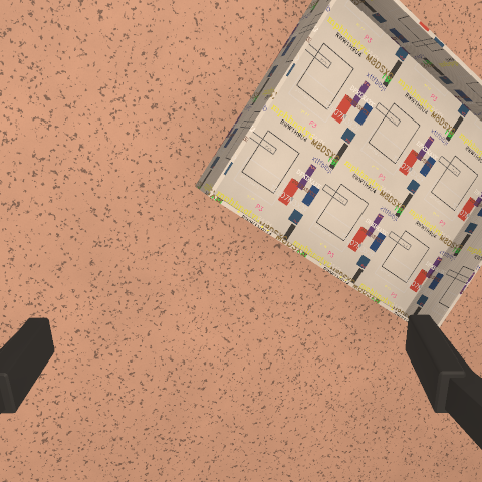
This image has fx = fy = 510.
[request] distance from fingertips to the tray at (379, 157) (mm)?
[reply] 306
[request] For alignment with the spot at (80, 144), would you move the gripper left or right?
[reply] left
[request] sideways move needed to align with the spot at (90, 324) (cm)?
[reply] left 11.6
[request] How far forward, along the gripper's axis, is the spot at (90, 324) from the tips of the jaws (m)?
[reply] 0.203
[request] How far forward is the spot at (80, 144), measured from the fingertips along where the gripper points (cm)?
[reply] 22.1
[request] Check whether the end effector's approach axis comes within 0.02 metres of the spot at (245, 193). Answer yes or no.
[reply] No.
